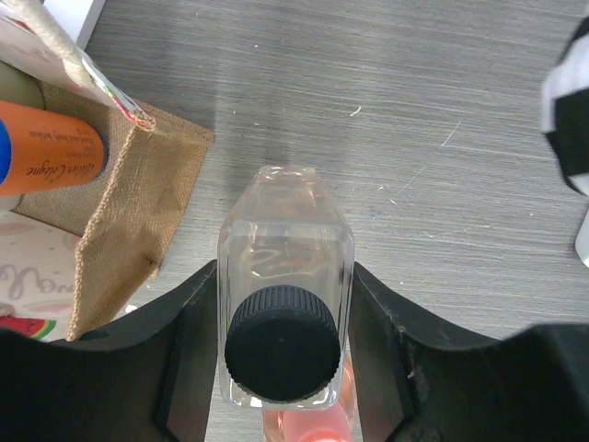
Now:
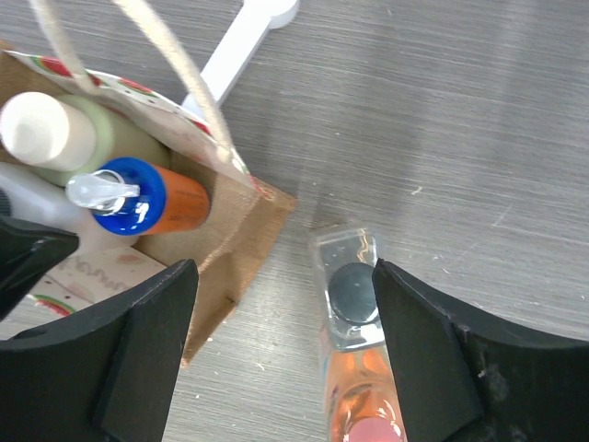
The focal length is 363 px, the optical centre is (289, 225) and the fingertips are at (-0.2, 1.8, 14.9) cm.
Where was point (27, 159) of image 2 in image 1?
out of view
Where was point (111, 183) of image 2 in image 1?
out of view
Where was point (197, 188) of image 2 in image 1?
[79, 128]
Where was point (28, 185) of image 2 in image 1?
out of view
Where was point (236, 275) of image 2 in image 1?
[153, 233]
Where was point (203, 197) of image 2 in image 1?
[93, 140]
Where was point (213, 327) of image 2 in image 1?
[126, 298]
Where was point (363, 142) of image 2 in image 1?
[289, 54]
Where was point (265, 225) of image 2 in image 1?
[179, 169]
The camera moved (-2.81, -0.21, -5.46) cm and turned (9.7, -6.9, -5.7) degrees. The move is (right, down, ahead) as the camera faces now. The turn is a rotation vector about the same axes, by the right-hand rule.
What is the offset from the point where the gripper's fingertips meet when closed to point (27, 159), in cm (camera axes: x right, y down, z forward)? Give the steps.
Match in image 1: out of view, so can't triangulate
Depth by eye ≈ 23.4 cm
Right of the camera ≈ -17.2 cm
Down from the camera ≈ -4.3 cm
From the fingertips = (right, down, depth) − fingertips = (-17.2, -4.3, 23.4) − (-0.2, 1.8, 14.9) = (-17.0, -6.1, 8.5) cm
Between the fingers? no
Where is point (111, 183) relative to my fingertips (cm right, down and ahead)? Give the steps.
Match in image 1: out of view, so can't triangulate
Depth by eye ≈ 21.2 cm
Right of the camera = (x − centre x) × depth / focal length = (111 − 289) × 21.2 / 363 = -10.4 cm
Down from the camera = (y − centre y) × depth / focal length = (183 − 225) × 21.2 / 363 = -2.5 cm
From the fingertips = (right, down, depth) − fingertips = (-10.4, -2.5, 21.2) − (-0.2, 1.8, 14.9) = (-10.2, -4.3, 6.3) cm
Between the fingers? no
